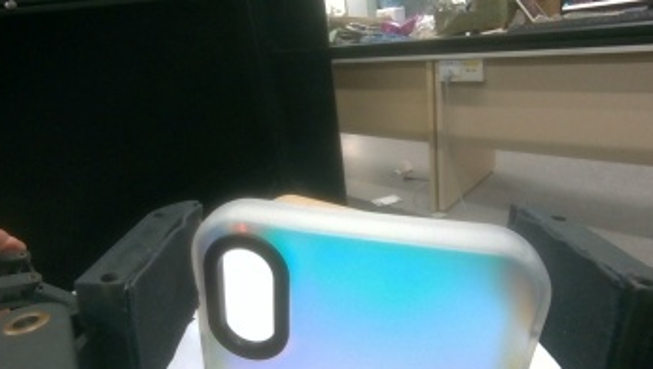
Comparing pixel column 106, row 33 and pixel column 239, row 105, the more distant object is pixel column 239, row 105.
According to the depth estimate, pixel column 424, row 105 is 1.73m from the camera.
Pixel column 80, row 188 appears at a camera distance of 1.12m.
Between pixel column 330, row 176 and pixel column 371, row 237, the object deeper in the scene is pixel column 330, row 176.
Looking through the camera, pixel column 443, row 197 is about 1.87m away.
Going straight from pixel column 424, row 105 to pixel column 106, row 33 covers 1.18m.
